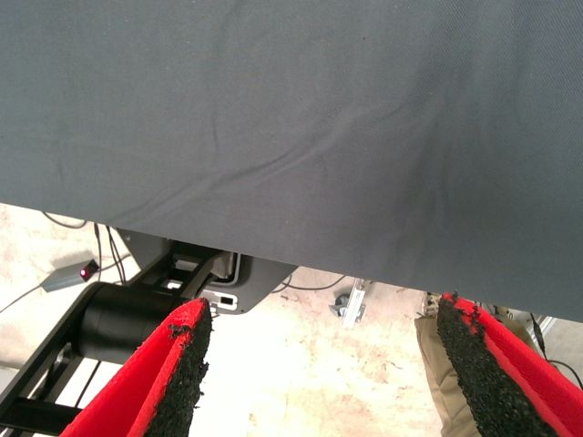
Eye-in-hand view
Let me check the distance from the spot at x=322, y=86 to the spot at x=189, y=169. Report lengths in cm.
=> 10.9cm
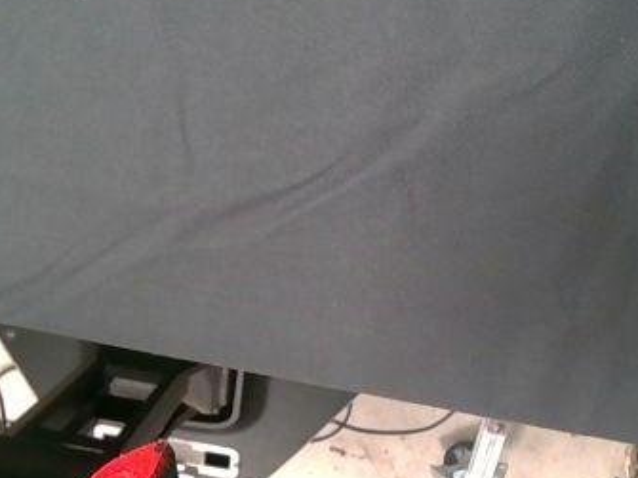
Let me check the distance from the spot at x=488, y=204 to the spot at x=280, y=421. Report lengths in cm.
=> 74.3cm
